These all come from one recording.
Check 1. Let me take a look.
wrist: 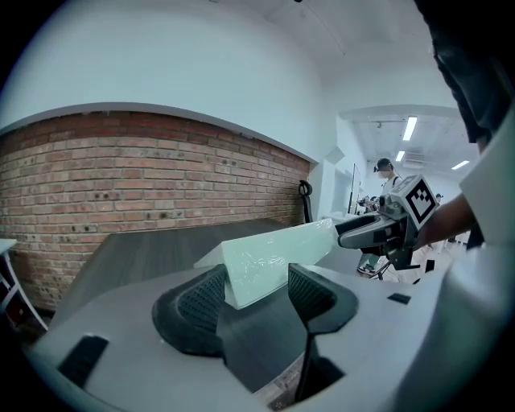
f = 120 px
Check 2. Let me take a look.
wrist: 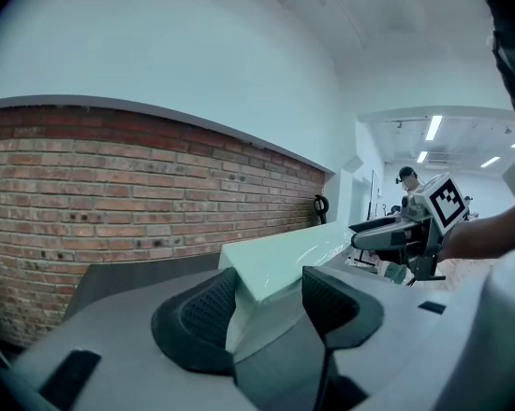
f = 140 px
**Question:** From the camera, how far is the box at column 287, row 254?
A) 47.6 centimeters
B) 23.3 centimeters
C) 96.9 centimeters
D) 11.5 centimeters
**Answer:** D)

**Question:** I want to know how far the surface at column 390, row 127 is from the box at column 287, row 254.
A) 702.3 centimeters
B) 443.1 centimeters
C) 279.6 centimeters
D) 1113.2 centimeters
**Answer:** B)

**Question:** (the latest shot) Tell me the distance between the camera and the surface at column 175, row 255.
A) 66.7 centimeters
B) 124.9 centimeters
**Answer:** A)

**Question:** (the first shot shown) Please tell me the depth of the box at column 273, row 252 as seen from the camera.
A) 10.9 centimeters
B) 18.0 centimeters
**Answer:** A)

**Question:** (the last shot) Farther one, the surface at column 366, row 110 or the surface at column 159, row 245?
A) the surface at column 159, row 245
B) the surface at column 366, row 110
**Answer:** B)

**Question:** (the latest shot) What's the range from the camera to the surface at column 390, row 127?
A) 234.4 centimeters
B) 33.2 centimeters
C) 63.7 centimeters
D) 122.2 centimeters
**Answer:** A)

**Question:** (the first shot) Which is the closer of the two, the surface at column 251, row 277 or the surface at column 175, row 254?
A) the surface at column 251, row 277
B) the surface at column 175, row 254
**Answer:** A)

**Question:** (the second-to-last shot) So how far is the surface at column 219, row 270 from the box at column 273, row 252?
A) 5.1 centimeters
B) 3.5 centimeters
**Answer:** A)

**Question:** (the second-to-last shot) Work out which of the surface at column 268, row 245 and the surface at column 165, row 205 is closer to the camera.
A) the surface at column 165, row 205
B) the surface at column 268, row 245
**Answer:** B)

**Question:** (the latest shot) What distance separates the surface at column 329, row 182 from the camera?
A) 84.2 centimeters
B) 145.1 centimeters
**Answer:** B)

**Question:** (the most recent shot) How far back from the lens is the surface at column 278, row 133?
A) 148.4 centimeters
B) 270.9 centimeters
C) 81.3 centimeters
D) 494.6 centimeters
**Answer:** C)

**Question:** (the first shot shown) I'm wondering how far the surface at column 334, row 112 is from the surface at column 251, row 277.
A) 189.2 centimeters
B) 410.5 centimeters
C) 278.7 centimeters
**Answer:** A)

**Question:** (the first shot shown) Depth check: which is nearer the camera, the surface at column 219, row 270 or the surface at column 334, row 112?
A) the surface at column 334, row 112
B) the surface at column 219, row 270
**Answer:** B)

